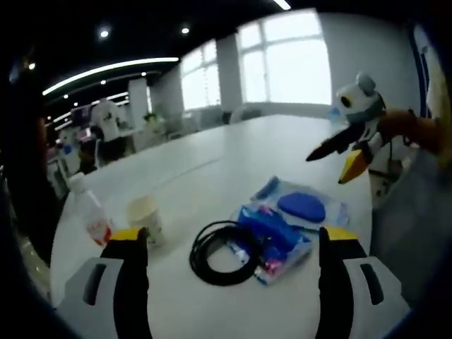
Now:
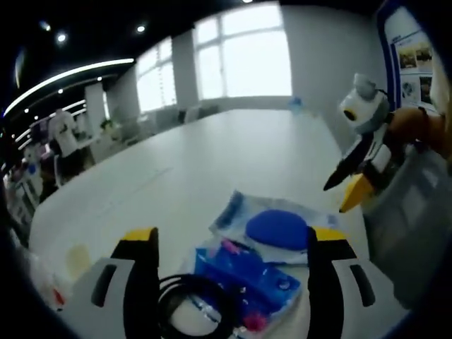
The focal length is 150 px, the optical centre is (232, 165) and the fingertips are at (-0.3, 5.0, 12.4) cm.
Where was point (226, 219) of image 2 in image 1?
[264, 194]
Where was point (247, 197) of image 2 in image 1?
[282, 181]
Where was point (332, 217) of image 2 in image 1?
[344, 205]
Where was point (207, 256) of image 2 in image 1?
[249, 212]
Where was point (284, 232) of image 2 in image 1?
[306, 208]
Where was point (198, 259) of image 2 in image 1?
[242, 213]
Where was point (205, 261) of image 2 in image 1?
[246, 215]
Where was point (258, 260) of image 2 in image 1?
[284, 222]
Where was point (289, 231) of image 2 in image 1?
[310, 208]
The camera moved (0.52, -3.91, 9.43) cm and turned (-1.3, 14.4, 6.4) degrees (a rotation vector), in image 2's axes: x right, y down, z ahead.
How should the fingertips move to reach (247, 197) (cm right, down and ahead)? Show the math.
Same point in image 1: (282, 181)
Lens distortion: small
Corrected for the turn = (282, 181) rotated by (1.3, -14.4, -6.4) degrees = (244, 174)
Shift in y = 174 - 197 = -23 px
Pixels from centre = 174 - 165 = 9 px
Depth = (focal length * move down - pixels from centre * move ahead) / shift = (150 * (-3.91) - 9 * 9.43) / (-23) = (-586.5 - 84.87) / (-23) = -671.37 / (-23) = 29.2 cm
Right of the camera ≈ 3.1 cm
Down from the camera ≈ 6.3 cm
Offset = (right, down, depth) - fingertips = (3.1, 6.3, 29.2) - (-0.3, 5.0, 12.4) = (3.4, 1.3, 16.8) cm
If I closed now, would that point be between the fingertips? no
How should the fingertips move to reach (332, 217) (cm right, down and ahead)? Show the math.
Same point in image 1: (344, 205)
Lens distortion: too large to triangulate
Depth ≈ 21.1 cm
Right of the camera ≈ 17.8 cm
Down from the camera ≈ 9.2 cm
Offset = (right, down, depth) - fingertips = (17.8, 9.2, 21.1) - (-0.3, 5.0, 12.4) = (18.1, 4.2, 8.7) cm
If I closed now, would that point be between the fingertips? no
